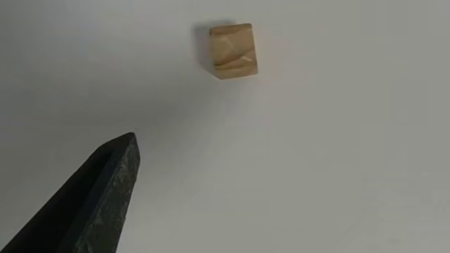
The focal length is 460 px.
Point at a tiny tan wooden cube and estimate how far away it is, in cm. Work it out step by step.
Position in the image: (233, 57)
Edges: (229, 25), (236, 77)
Size in the image = sqrt((236 - 229)^2 + (77 - 25)^2) = 52 px
Physical size ≈ 3.0 cm
Depth = focal length * physical size / size in the image = 460 * 3.0 / 52 = 26.5 cm
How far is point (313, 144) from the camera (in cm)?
28.9
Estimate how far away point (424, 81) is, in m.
0.291
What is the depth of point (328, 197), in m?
0.288
